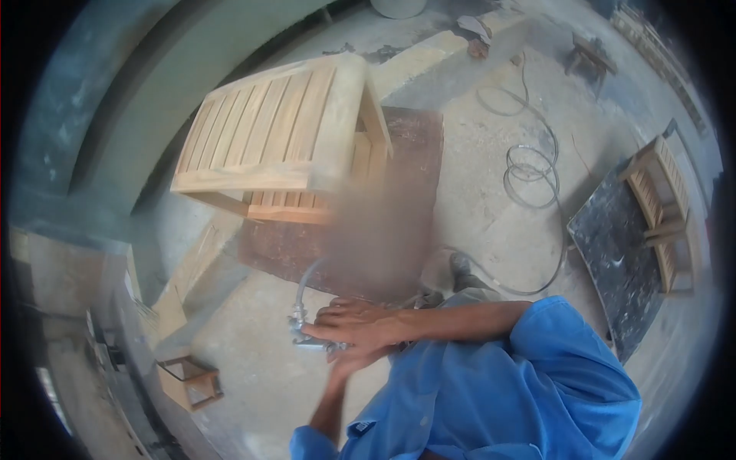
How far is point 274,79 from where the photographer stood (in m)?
0.396

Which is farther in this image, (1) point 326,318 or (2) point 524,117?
(2) point 524,117

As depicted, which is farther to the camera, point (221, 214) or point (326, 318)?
point (221, 214)

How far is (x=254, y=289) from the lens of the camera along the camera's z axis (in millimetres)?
1557

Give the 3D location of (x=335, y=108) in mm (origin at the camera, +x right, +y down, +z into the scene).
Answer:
(-59, -205, 350)

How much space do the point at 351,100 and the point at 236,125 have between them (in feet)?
0.815

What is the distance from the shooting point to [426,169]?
2.507 ft

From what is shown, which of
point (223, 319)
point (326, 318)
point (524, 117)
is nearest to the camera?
point (326, 318)

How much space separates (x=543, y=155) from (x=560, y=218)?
0.472 m

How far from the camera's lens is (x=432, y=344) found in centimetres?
37.5

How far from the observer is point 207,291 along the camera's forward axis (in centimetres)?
131.7

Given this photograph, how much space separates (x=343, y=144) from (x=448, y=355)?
14.22 inches

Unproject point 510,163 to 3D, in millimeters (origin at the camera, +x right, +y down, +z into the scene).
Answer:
(922, -445, 1309)

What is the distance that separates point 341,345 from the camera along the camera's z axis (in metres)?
0.335

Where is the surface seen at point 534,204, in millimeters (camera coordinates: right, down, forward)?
(1052, -171, 1241)

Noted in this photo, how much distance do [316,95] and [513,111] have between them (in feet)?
5.620

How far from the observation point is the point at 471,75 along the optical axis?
4.553 ft

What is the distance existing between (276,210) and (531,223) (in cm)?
140.8

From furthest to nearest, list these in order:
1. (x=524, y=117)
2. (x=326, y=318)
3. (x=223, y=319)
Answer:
(x=223, y=319) > (x=524, y=117) > (x=326, y=318)

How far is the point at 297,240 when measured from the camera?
829 millimetres

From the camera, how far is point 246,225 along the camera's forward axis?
0.879 metres

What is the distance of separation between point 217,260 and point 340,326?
1189mm
